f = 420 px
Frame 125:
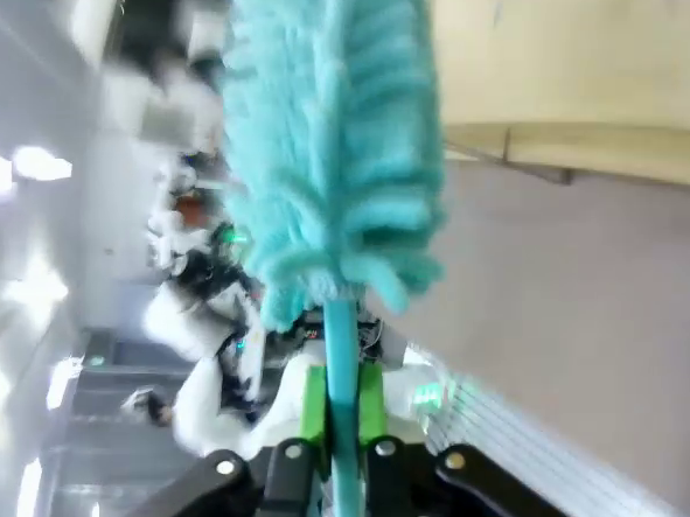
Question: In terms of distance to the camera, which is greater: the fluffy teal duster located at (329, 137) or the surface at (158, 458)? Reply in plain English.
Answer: Looks like the surface at (158, 458).

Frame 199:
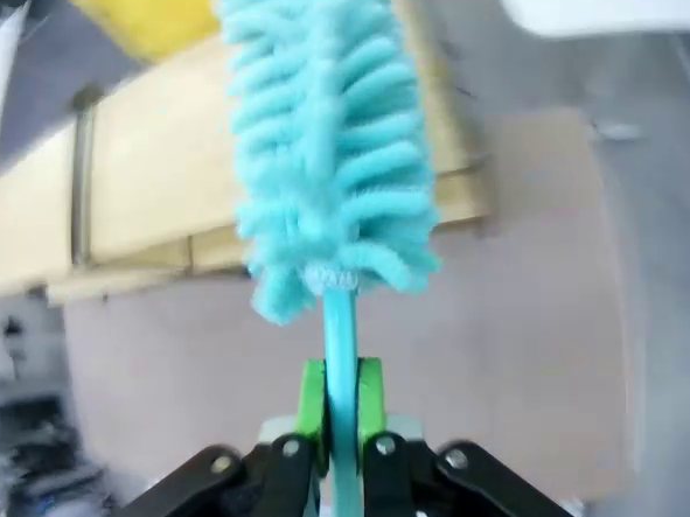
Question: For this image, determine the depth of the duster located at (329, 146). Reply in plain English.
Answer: Roughly 11 centimeters from the viewpoint.

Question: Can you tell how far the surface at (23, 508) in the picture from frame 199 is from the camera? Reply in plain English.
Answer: Roughly 161 centimeters from the viewpoint.

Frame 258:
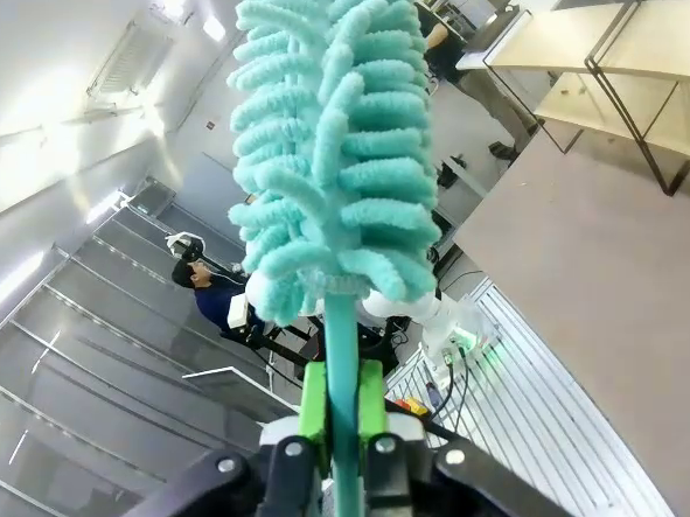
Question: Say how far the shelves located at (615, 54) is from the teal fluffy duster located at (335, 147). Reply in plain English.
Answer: Just about 68 centimeters.

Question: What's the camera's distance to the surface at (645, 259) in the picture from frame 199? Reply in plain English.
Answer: Maybe 112 centimeters.

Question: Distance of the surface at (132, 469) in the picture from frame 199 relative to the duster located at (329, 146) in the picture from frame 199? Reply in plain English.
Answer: That's roughly 100 centimeters.

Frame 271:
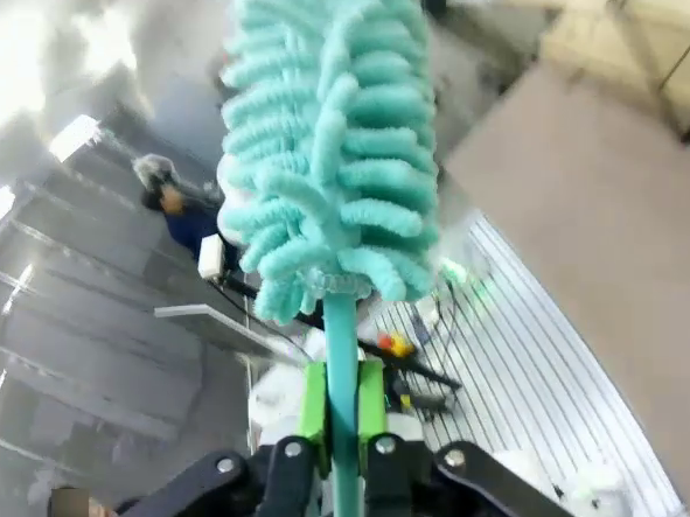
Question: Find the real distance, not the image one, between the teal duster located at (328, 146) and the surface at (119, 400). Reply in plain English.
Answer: About 348 centimeters.

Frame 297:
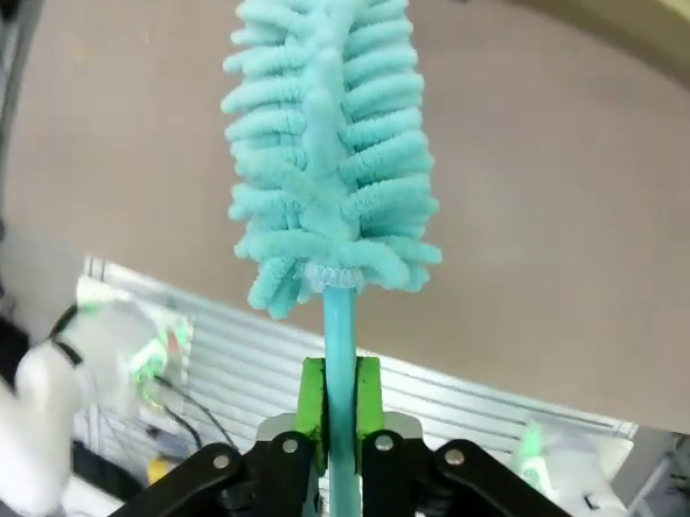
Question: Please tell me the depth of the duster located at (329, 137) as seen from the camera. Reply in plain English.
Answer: That's 11 centimeters.

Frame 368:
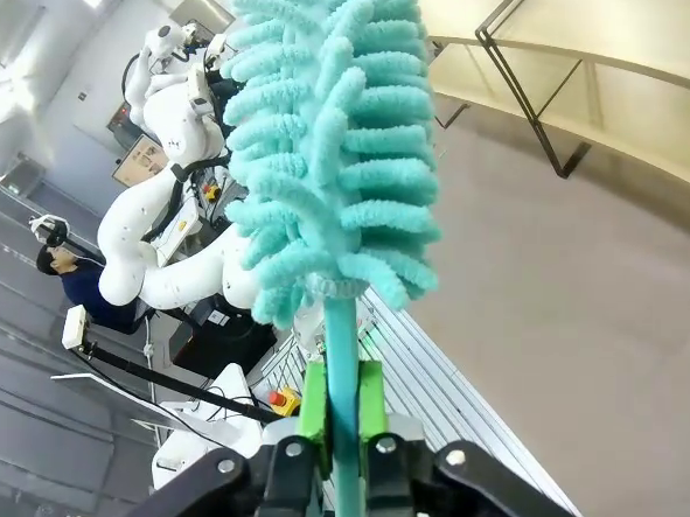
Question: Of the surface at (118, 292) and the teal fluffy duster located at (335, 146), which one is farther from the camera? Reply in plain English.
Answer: The surface at (118, 292) is farther.

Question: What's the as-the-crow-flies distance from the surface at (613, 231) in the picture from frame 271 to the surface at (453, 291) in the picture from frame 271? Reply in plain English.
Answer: Close to 50 centimeters.

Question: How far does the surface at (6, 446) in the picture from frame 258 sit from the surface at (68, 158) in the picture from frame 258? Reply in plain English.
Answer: approx 218 centimeters

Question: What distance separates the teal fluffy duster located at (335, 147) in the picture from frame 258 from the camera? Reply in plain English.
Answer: I'd say 11 centimeters.

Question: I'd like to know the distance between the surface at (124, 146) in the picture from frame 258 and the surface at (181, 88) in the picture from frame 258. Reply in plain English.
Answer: About 129 centimeters.

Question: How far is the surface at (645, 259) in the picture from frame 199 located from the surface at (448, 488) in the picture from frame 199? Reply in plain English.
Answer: Close to 139 centimeters.

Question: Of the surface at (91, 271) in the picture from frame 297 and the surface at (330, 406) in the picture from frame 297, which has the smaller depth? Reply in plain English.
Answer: The surface at (330, 406) in the picture from frame 297, it seems.

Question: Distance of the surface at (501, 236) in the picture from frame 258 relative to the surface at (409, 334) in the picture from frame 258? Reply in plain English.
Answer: I get 169 centimeters.

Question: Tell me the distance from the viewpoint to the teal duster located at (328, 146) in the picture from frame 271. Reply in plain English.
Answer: About 11 centimeters.

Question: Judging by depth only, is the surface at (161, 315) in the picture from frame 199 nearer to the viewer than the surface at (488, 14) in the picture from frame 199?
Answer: yes

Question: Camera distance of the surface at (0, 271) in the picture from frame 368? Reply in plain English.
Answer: Roughly 325 centimeters.

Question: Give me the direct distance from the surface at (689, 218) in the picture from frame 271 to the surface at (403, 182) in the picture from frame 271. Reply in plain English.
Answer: roughly 74 centimeters

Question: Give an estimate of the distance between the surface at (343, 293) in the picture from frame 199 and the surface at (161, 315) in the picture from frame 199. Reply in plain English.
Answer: They're about 77 centimeters apart.

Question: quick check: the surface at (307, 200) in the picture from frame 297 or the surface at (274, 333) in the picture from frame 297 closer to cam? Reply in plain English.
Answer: The surface at (307, 200) in the picture from frame 297, I think.

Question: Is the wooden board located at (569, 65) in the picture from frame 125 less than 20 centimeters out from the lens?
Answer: no

